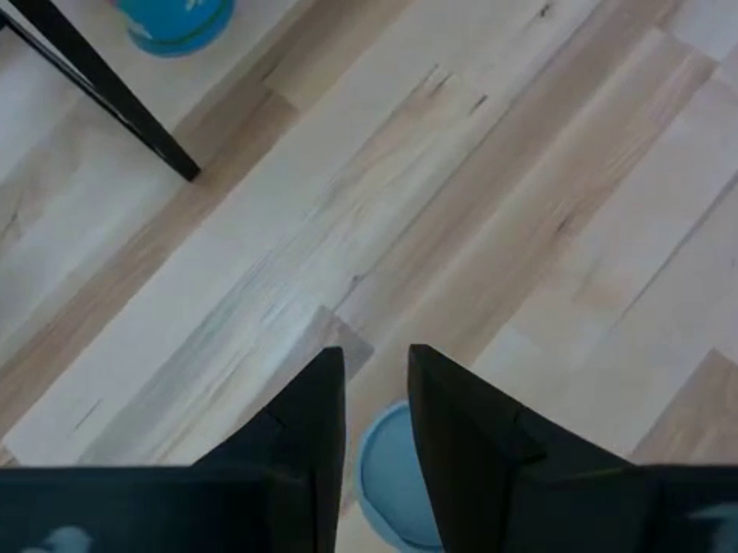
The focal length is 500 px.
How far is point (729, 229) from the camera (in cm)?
27.2
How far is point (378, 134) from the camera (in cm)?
31.0
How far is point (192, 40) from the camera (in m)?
0.277
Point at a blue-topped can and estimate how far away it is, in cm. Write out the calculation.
Position in the image: (176, 25)
Opposite edges: (129, 28), (223, 28)
Apparent span = 223 - 129 = 94 px
Actual span: about 5.0 cm
Distance = focal length * actual span / apparent span = 500 * 5.0 / 94 = 26.6 cm
